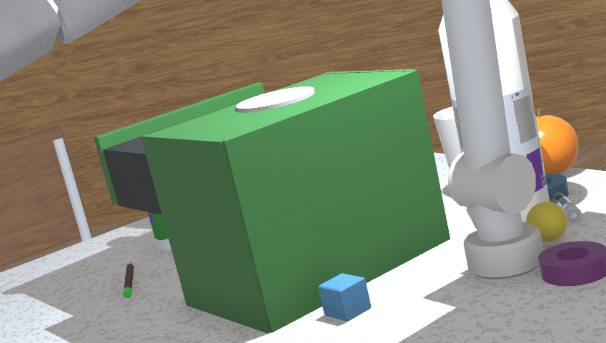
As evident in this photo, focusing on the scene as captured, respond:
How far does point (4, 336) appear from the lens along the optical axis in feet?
3.595

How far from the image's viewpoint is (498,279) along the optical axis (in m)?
0.940

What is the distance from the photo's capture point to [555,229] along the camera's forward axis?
984 mm

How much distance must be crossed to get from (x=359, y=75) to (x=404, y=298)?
278mm

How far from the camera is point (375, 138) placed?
1003 millimetres

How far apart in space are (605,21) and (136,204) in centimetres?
348.4

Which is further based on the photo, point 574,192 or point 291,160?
point 574,192

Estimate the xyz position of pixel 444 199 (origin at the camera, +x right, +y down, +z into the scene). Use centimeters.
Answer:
(18.4, 3.6, 123.0)

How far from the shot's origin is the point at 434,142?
4.450 m

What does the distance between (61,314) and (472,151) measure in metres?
0.531

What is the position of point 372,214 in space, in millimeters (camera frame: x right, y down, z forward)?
(74, 46, 1007)

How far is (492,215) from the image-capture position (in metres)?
0.935

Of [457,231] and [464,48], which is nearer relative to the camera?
[464,48]

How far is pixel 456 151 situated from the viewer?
116.5 cm

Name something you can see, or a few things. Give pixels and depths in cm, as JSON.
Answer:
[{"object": "pencil", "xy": [128, 281], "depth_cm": 116.1}, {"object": "ball", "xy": [548, 220], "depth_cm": 98.3}]

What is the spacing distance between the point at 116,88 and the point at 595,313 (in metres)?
4.039

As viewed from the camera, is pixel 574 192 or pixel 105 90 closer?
pixel 574 192

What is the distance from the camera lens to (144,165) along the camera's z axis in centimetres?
105.7
